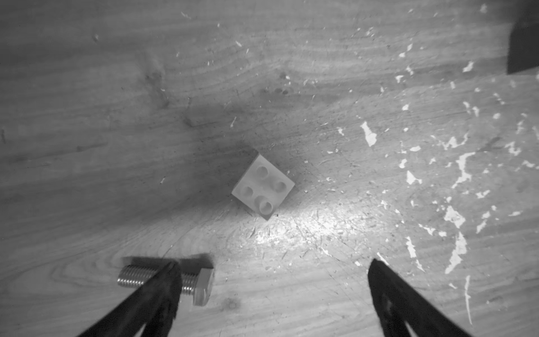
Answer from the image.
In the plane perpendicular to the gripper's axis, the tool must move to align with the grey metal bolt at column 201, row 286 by 50mm left and 45mm down.
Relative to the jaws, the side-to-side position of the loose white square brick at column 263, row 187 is 7mm left.
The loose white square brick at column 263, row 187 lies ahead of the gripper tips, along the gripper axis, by 47mm.
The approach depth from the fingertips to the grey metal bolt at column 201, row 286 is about 20mm.
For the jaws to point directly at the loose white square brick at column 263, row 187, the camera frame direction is up.
